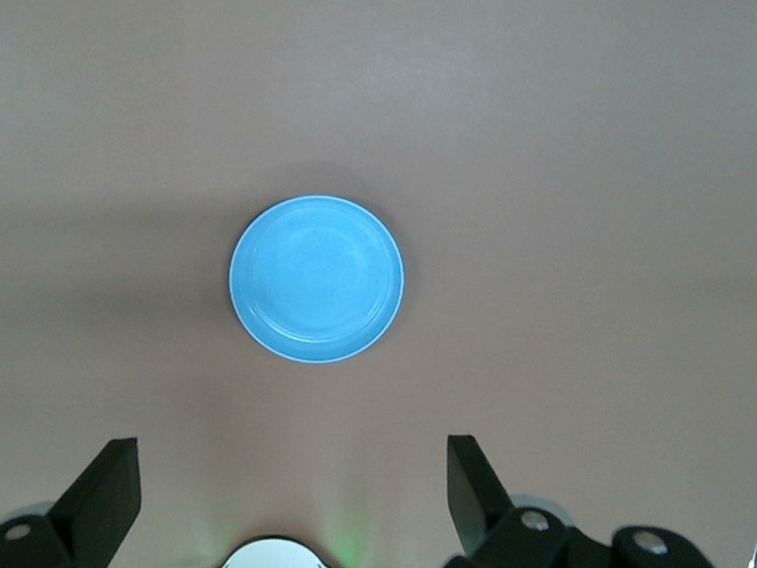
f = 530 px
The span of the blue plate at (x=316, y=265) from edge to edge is 20 centimeters.
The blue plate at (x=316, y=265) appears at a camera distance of 61 centimeters.
